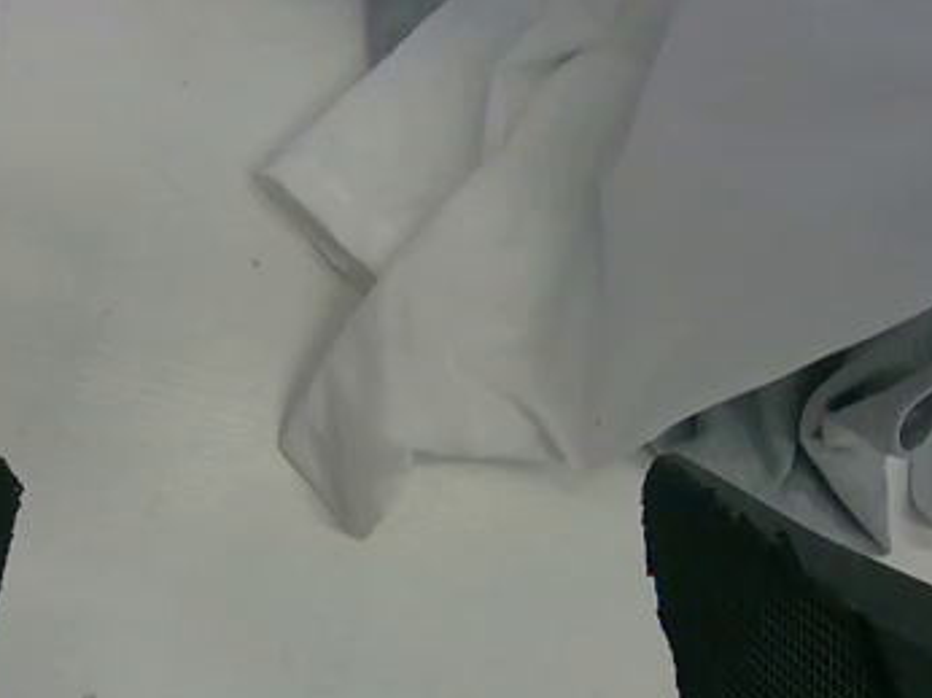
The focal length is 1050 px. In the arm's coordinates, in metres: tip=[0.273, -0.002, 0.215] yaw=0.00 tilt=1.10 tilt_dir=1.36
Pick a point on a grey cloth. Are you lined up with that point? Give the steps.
Grey cloth: at (806, 440)
Going straight down, the gripper lands at: (83, 554)
Gap right in the picture ≈ 0.263 m
Gap up in the picture ≈ 0.046 m
Picture right, in the arm's axes = (cos(yaw), sin(yaw)) = (cos(0.00), sin(0.00)) = (1.000, 0.000)
Picture up, in the arm's axes = (-sin(yaw), cos(yaw)) = (0.000, 1.000)
Move = gap right × picture right + gap up × picture up = 0.263 × (1.000, 0.000) + 0.046 × (0.000, 1.000) = (0.263, 0.046) m
Target = tip + move = (0.273, -0.002) + (0.263, 0.046) = (0.536, 0.044) m
Distance to move = √(0.263² + 0.046²) = 0.267 m
Lined up (within 0.02 m)? 0.267 ≥ 0.02, so no
